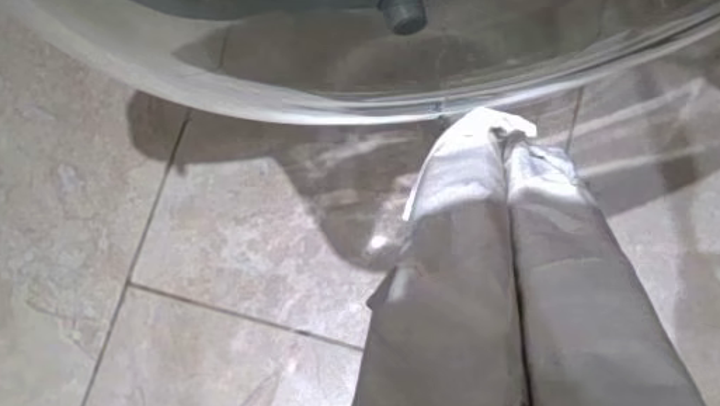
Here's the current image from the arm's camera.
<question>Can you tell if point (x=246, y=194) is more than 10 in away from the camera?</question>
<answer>Yes</answer>
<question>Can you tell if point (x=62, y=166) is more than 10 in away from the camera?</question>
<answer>Yes</answer>
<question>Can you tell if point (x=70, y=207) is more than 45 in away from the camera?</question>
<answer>No</answer>
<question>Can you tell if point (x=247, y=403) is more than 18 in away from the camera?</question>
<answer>Yes</answer>
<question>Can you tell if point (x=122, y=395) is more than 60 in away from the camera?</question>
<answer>No</answer>
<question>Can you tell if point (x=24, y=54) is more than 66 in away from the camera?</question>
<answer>No</answer>
